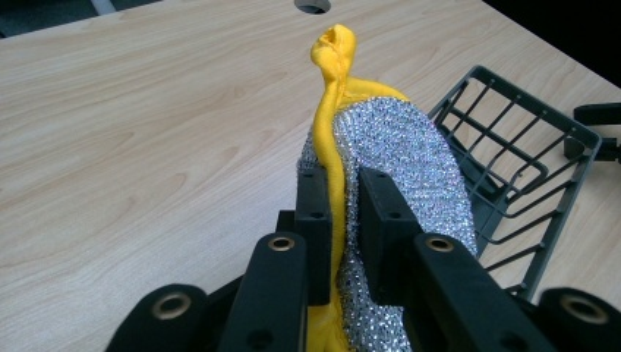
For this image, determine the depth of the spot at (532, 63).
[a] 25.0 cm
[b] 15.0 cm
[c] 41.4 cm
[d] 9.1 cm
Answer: [c]
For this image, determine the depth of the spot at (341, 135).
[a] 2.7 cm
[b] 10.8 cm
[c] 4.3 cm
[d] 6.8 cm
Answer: [b]
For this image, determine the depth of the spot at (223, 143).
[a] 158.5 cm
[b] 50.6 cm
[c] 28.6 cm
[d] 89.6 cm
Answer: [c]
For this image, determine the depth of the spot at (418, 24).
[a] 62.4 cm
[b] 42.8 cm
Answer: [b]
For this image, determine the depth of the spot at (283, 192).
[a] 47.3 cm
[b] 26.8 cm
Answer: [b]
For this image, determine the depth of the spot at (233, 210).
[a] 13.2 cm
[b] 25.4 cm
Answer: [b]
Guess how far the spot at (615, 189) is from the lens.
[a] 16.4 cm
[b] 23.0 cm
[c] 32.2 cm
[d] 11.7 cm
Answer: [c]
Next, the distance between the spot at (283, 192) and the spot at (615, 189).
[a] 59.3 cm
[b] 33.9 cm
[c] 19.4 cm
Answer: [b]
